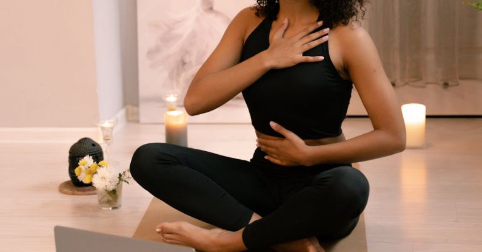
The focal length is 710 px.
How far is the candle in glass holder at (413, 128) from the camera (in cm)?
317.4
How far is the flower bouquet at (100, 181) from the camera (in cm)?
242.2
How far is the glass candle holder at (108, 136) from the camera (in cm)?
289.3
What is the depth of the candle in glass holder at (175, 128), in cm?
317.4
